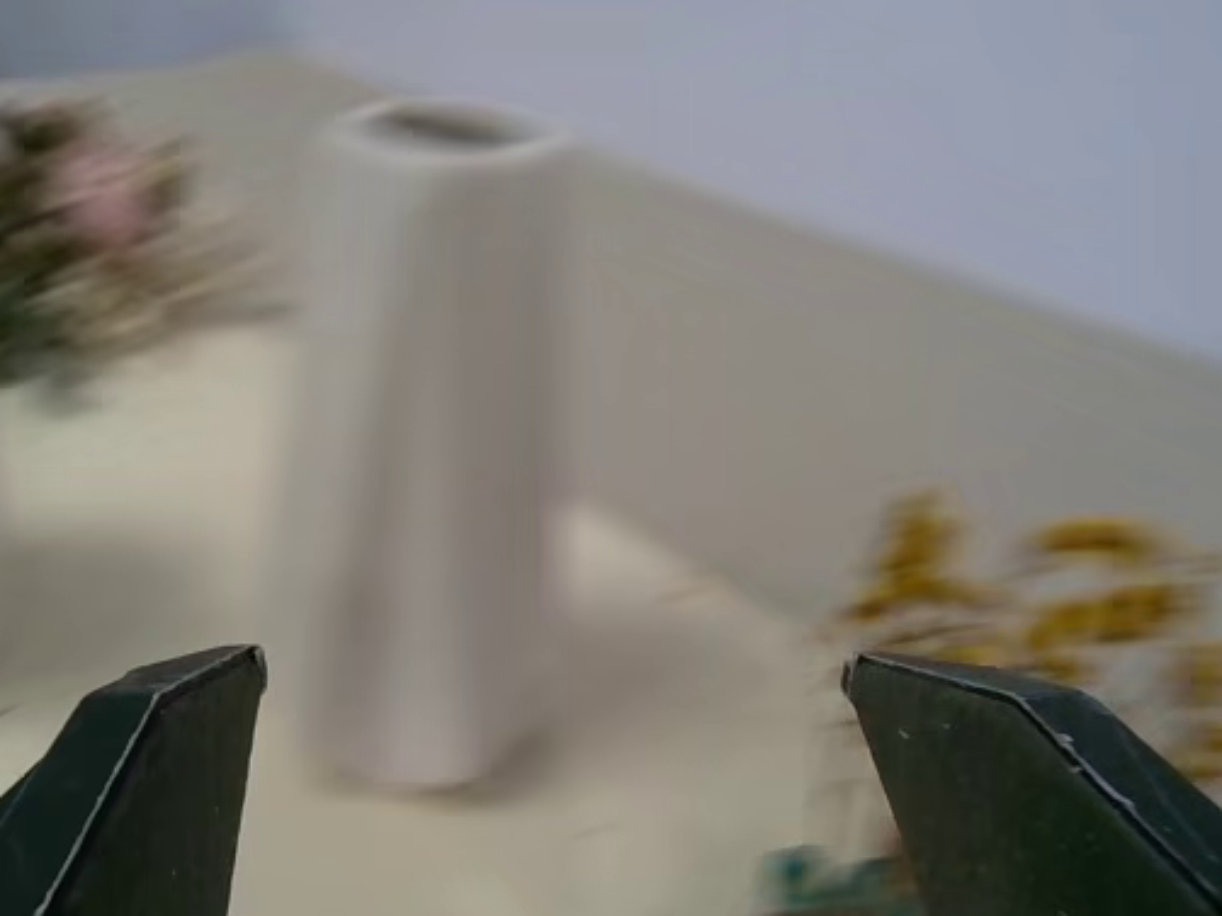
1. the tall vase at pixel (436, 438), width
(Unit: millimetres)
55
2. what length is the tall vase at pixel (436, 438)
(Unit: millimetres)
153
